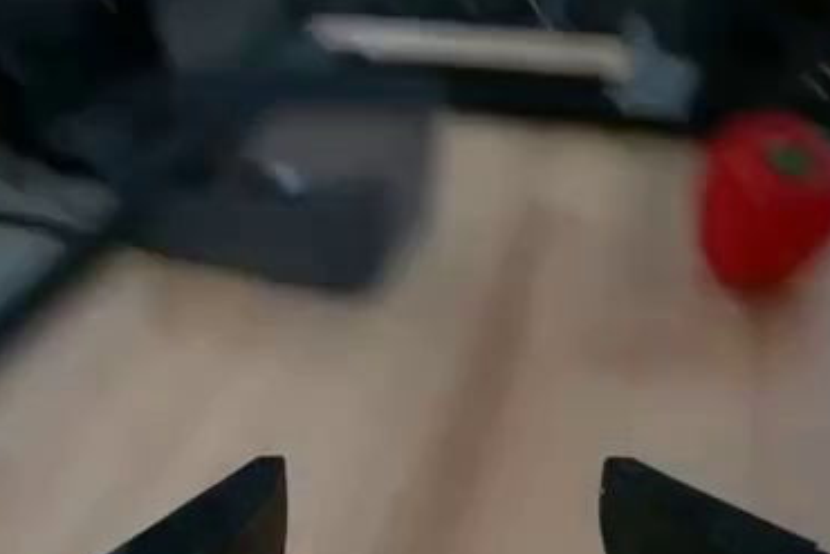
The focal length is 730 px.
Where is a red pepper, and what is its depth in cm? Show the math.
Position in the image: (779, 180)
Edges: (707, 153), (821, 247)
Size in the image = √((821 - 707)² + (247 - 153)²) = 148 px
Real size ≈ 7.8 cm
Distance = focal length · real size / size in the image = 730 · 7.8 / 148 = 38.5 cm
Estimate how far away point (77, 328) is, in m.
0.42
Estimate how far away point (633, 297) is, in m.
0.42
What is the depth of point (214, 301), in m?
0.44
